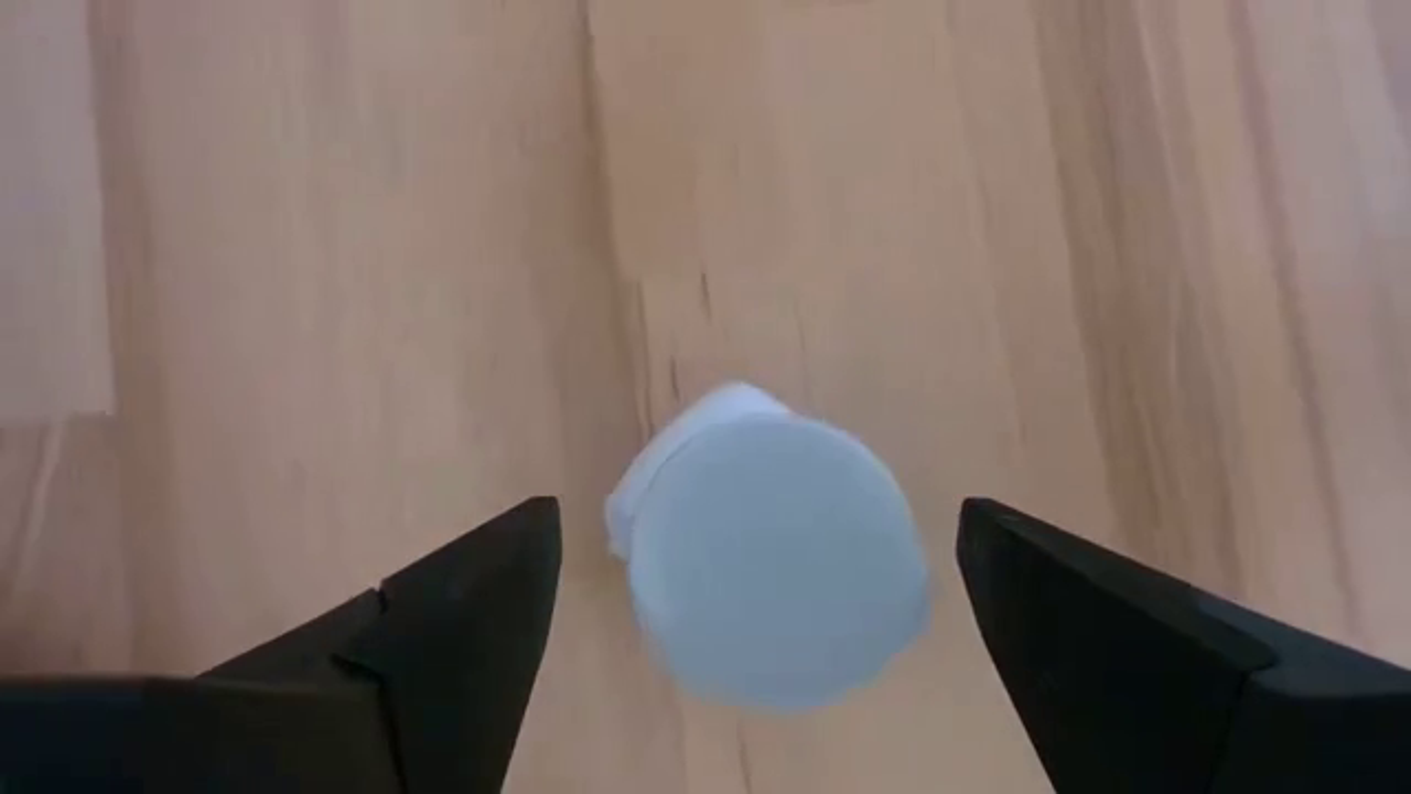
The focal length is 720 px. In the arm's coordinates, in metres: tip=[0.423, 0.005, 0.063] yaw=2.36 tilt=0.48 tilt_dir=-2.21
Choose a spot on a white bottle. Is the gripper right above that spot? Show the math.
White bottle: pixel (761, 528)
Where the gripper would land: (769, 524)
Offset right in the picture ≈ -0.001 m
Offset up in the picture ≈ 0.001 m
Picture right, in the arm's axes = (cos(yaw), sin(yaw)) = (cos(2.36), sin(2.36)) = (-0.710, 0.704)
Picture up, in the arm's axes = (-sin(yaw), cos(yaw)) = (-0.704, -0.710)
Move = offset right · picture right + offset up · picture up = -0.001 · (-0.710, 0.704) + 0.001 · (-0.704, -0.710) = (0.000, -0.001) m
New position = tip + move = (0.423, 0.005) + (0.000, -0.001) = (0.423, 0.004) m
Distance to move = √(0.000² + (-0.001)²) = 0.001 m
Lined up (within 0.02 m)? 0.001 < 0.02, so yes
